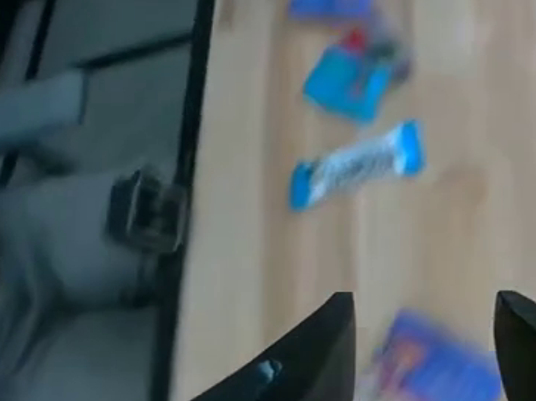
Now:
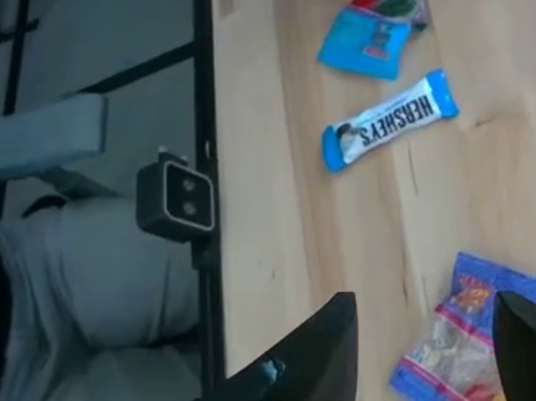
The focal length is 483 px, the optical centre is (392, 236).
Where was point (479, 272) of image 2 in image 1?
[418, 329]
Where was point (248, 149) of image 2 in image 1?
[225, 171]
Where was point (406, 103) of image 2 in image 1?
[375, 153]
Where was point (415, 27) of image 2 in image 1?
[397, 74]
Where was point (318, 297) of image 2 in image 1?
[270, 328]
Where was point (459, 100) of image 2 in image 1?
[426, 156]
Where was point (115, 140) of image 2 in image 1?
[129, 112]
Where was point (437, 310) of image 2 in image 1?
[374, 361]
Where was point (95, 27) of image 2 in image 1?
out of view
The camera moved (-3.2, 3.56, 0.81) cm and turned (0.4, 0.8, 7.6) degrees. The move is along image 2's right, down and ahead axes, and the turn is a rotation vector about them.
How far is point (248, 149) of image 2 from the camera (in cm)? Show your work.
In image 1: (225, 171)
Lens distortion: small
Without the rotation = (225, 171) rotated by (-0.4, -0.8, -7.6) degrees = (211, 197)
Parallax in y = 197 - 149 = 48 px
Pixels from centre = 197 - 236 = -39 px
Depth = (focal length * move down - pixels from centre * move ahead) / parallax = (483 * 3.56 - (-39) * 0.81) / 48 = (1719.48 - (-31.59)) / 48 = 1751.07 / 48 = 36.5 cm
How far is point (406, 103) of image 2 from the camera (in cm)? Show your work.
In image 1: (375, 153)
Lens distortion: small
Without the rotation = (375, 153) rotated by (-0.4, -0.8, -7.6) degrees = (358, 160)
Parallax in y = 160 - 103 = 57 px
Pixels from centre = 160 - 236 = -76 px
Depth = (focal length * move down - pixels from centre * move ahead) / parallax = (483 * 3.56 - (-76) * 0.81) / 57 = (1719.48 - (-61.56)) / 57 = 1781.04 / 57 = 31.2 cm
